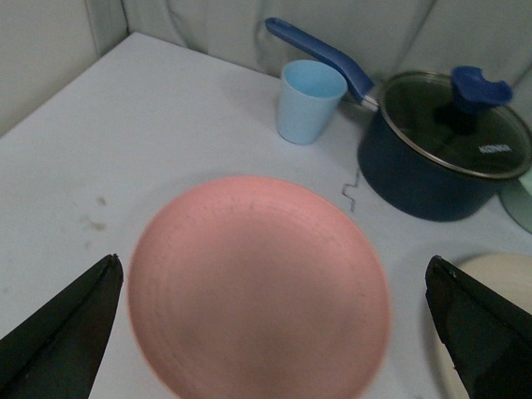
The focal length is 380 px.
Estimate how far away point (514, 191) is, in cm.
43.8
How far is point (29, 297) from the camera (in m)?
0.32
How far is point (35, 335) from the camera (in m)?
0.07
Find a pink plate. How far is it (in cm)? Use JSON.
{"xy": [260, 298], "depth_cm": 34.2}
